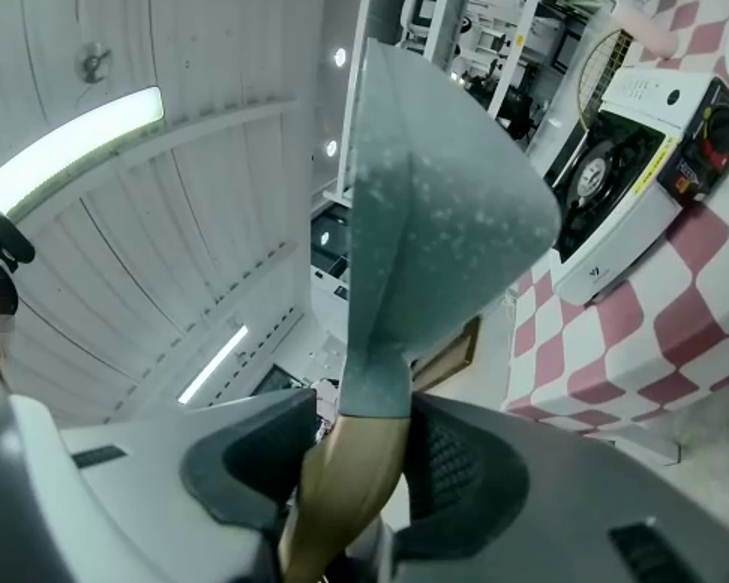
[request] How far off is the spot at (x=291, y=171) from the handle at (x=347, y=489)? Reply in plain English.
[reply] Roughly 295 centimetres.
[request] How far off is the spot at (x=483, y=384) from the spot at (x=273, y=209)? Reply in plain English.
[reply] Roughly 305 centimetres.
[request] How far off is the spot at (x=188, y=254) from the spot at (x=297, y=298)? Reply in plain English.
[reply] Roughly 262 centimetres.
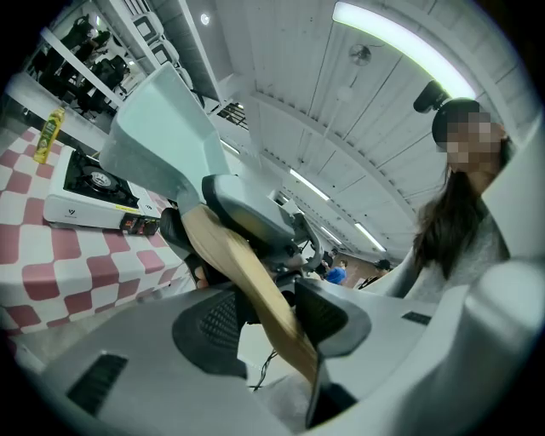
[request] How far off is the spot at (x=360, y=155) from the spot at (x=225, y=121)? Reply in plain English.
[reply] Roughly 515 centimetres.
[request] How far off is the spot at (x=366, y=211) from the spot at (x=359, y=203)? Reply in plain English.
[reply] Roughly 34 centimetres.
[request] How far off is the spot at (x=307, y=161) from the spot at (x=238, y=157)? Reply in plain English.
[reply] Roughly 315 centimetres.
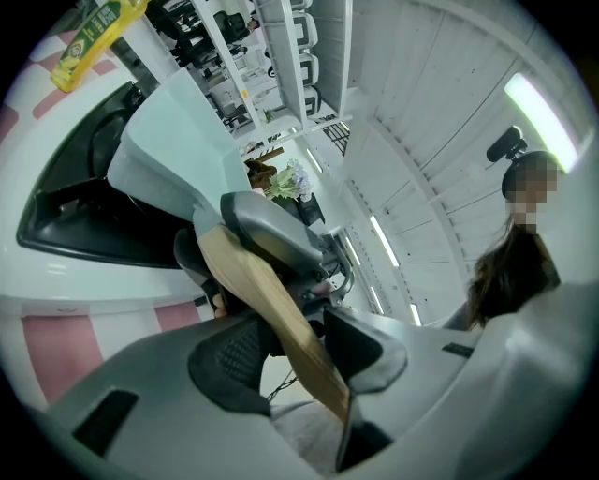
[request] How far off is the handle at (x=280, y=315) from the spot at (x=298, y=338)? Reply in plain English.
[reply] Roughly 2 centimetres.
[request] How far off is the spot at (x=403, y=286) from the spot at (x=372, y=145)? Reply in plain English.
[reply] Roughly 360 centimetres.
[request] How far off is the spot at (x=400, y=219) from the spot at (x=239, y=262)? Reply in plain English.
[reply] Roughly 337 centimetres.
